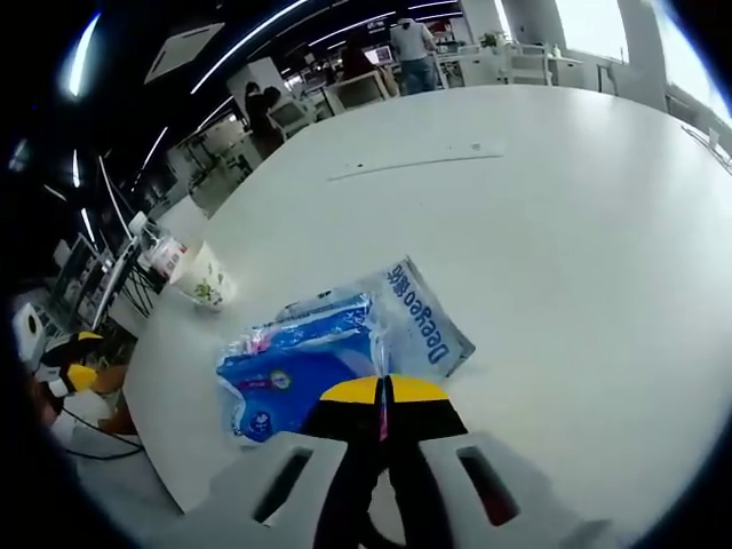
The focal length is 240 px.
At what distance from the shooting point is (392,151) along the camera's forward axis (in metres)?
0.393

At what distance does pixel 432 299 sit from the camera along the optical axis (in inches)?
6.21

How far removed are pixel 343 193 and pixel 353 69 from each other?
1.811m

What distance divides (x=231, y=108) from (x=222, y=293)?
5.236 m

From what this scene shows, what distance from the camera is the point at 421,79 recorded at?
192.1cm

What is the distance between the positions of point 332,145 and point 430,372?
22.33 inches

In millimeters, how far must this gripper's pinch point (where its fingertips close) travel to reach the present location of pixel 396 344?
33

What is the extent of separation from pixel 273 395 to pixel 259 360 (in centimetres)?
2.8

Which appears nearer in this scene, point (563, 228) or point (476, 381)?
point (476, 381)

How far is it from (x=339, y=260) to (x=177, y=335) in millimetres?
310

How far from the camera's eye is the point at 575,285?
14.2 cm

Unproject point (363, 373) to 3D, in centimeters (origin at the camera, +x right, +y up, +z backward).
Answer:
(-0.8, -6.3, -13.4)

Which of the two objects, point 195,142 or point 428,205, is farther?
point 195,142

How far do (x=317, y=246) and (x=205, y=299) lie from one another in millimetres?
164

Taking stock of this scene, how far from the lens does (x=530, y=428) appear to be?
99mm

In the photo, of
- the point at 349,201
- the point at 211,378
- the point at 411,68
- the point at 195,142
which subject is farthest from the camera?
the point at 195,142

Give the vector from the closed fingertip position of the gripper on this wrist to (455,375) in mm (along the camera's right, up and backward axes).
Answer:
(41, -16, -14)

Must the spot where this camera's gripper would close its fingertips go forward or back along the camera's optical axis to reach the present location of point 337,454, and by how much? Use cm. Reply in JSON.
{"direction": "back", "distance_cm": 7.9}

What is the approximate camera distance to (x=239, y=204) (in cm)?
53.8

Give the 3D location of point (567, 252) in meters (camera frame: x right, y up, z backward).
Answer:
(0.166, 0.013, -0.161)

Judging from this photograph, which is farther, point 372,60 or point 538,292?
point 372,60

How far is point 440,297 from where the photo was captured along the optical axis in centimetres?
18.4

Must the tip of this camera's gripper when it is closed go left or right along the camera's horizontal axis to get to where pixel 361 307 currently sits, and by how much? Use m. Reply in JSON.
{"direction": "left", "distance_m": 0.021}

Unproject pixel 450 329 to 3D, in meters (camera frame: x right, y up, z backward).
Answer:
(0.045, -0.038, -0.138)

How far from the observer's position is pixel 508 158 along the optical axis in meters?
0.273

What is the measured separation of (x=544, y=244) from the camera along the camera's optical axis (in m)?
0.176

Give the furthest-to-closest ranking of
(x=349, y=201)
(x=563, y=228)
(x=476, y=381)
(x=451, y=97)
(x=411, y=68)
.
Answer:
(x=411, y=68) > (x=451, y=97) > (x=349, y=201) > (x=563, y=228) > (x=476, y=381)
